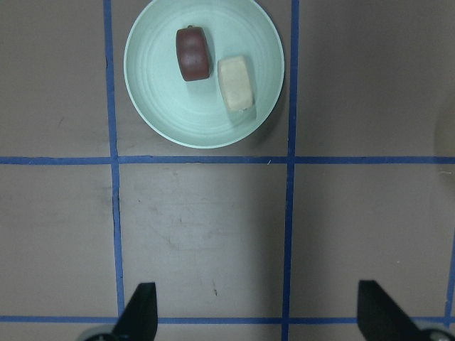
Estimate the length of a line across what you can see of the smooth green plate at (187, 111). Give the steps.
Physical span: about 19.8 cm
Edges: (124, 74), (283, 74)
Apparent span = 283 - 124 = 159 px
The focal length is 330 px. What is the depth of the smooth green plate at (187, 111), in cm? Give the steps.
Depth = focal length * physical span / apparent span = 330 * 19.8 / 159 = 41.1 cm
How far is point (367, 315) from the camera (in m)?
0.137
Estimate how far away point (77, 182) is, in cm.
45.7
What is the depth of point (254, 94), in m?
0.437
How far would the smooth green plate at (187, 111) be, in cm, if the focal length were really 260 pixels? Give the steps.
Depth = focal length * physical span / apparent span = 260 * 19.8 / 159 = 32.4 cm
